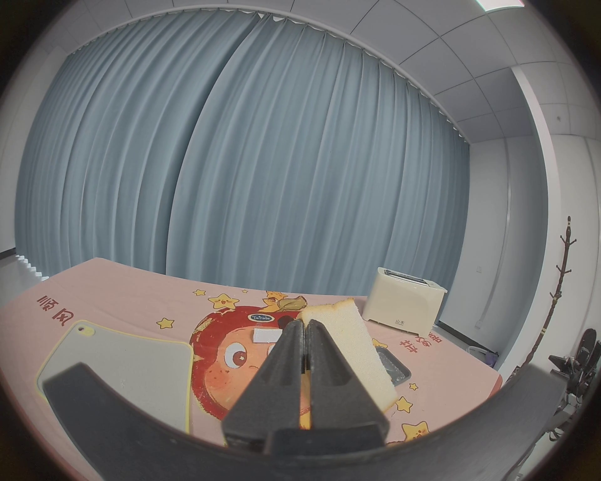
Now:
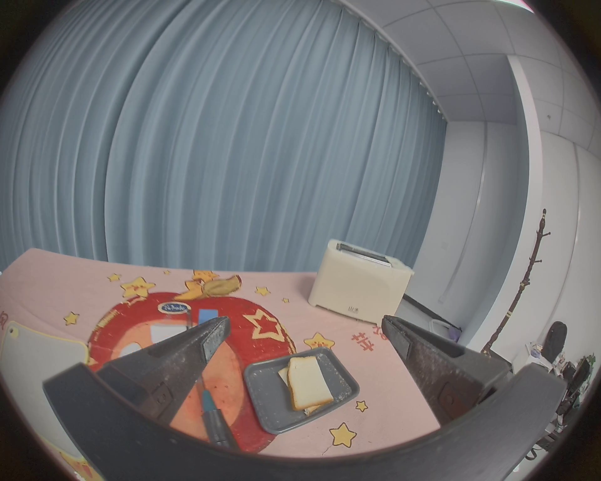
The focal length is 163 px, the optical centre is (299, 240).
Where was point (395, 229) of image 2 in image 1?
[429, 256]
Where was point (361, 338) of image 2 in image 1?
[407, 344]
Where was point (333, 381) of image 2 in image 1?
[391, 369]
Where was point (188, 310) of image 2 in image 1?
[273, 320]
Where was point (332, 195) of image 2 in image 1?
[370, 227]
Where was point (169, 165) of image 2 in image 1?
[230, 201]
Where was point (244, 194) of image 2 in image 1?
[294, 228]
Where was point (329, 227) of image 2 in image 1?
[367, 259]
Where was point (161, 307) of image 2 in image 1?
[250, 317]
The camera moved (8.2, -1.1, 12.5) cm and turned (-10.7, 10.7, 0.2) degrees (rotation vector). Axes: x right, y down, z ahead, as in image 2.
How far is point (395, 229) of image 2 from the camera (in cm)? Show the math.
Same point in image 1: (429, 256)
Lens distortion: too large to triangulate
Depth by eye ≈ 159.6 cm
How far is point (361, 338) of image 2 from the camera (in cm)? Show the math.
Same point in image 1: (407, 344)
Lens distortion: too large to triangulate
Depth by eye ≈ 31.6 cm
